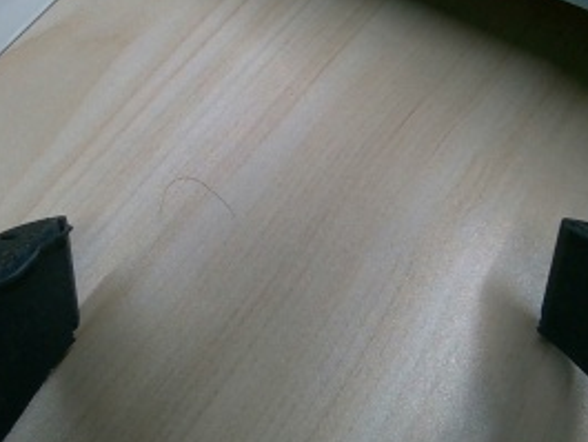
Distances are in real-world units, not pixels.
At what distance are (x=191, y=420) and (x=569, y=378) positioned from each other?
0.238ft

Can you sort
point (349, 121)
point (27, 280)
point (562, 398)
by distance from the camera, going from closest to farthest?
point (27, 280)
point (562, 398)
point (349, 121)

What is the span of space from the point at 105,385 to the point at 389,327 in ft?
0.185

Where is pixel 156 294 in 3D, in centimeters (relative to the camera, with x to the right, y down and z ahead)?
(-2.9, 1.5, 9.9)

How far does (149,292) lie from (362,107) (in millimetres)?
68

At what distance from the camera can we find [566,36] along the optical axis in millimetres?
135

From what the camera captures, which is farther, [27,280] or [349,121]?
[349,121]

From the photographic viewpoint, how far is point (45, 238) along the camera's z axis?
0.236 ft

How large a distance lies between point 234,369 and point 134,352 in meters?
0.020

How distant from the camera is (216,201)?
10.8 cm

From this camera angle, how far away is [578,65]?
0.130 meters

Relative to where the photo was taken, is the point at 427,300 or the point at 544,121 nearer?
the point at 427,300

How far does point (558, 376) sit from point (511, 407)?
1.2 cm

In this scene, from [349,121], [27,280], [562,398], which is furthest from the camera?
[349,121]

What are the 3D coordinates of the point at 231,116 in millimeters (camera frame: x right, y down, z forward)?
(-16, -26, 118)

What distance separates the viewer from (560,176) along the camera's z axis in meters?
0.116

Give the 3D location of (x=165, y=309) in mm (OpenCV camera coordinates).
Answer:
(-26, 18, 98)

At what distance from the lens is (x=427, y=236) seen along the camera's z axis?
0.108m

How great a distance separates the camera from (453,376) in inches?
3.76

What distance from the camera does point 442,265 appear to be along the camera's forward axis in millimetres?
105

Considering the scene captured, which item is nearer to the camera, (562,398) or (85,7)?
(562,398)

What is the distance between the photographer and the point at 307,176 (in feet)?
0.368
